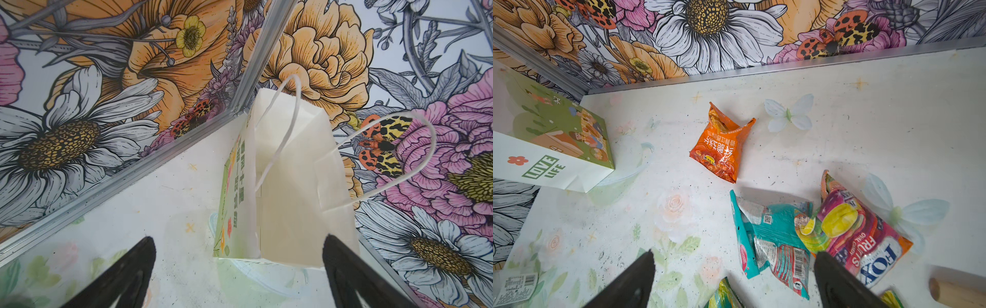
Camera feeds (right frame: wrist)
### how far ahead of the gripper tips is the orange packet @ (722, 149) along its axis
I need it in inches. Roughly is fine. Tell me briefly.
Looks like 10 inches.

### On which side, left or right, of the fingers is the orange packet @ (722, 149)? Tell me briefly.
Left.

